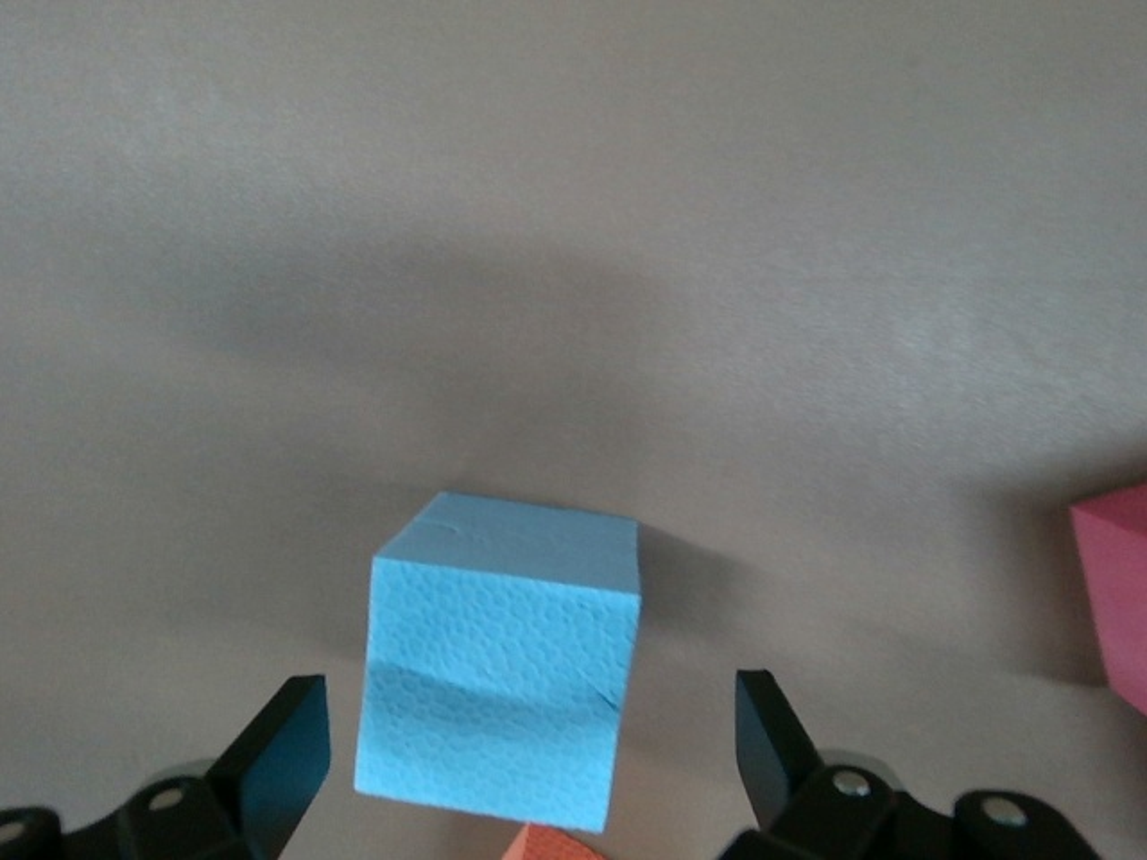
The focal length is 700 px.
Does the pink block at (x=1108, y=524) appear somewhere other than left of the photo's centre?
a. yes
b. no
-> a.
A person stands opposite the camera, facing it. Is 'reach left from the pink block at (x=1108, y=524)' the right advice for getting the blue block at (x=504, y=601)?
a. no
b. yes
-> a.
